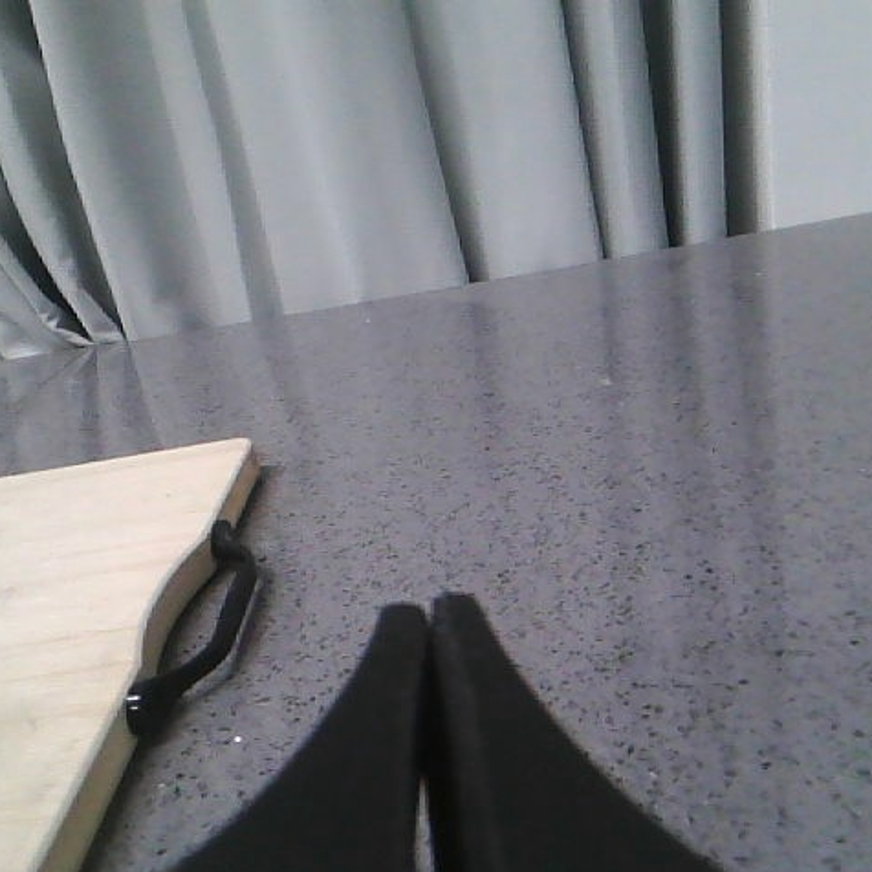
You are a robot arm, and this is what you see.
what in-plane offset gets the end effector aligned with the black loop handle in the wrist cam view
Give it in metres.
Left 0.083 m, then down 0.098 m

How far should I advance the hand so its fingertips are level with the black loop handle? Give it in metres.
Approximately 0.121 m

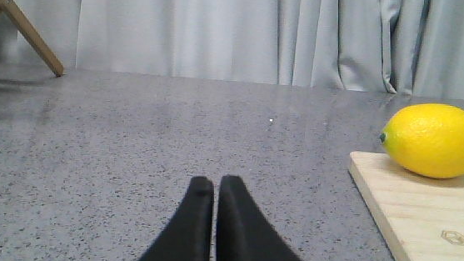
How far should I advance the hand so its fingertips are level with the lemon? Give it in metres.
Approximately 0.205 m

